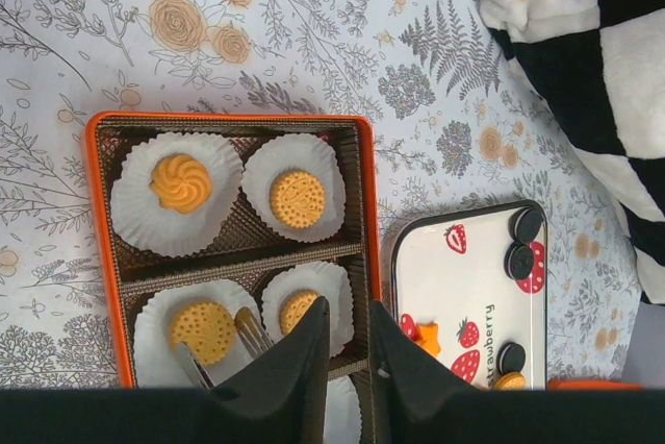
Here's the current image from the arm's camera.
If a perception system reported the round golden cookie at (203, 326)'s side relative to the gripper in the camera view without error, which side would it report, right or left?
left

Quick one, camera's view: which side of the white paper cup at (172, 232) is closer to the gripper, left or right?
right

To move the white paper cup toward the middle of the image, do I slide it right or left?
right

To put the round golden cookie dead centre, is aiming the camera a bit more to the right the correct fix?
no

